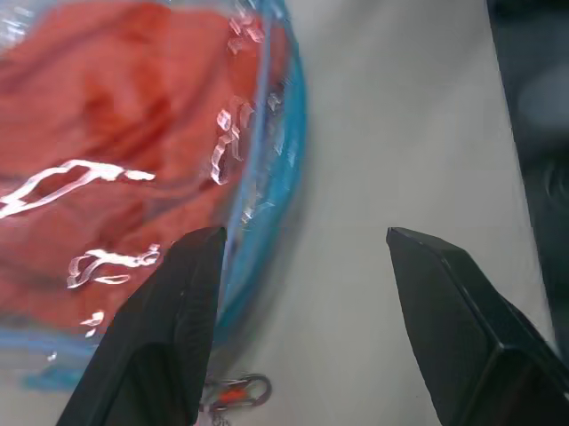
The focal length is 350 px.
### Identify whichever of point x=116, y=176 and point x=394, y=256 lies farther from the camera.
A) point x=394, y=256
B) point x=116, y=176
B

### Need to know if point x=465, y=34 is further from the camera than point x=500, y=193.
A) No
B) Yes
B

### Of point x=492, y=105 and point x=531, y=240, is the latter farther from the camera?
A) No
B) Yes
A

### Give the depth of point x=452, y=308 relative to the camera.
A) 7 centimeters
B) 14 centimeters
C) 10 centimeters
A

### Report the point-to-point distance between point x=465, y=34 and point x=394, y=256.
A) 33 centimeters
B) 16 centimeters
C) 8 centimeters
B

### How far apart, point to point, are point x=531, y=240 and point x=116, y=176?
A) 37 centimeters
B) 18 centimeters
B

